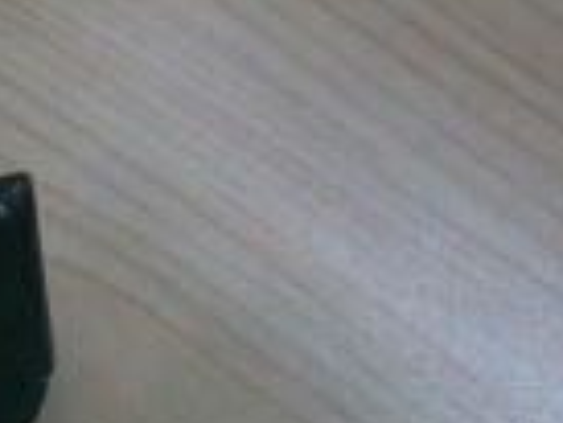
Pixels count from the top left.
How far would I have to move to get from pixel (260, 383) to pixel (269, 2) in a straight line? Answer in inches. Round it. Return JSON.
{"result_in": 2}
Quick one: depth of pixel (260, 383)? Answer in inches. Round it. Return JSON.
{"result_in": 4}
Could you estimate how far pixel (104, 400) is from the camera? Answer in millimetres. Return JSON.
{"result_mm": 115}
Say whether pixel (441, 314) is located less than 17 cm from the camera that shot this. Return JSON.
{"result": true}
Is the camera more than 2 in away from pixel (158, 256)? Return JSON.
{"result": true}
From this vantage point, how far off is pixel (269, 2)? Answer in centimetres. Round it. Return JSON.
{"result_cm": 14}
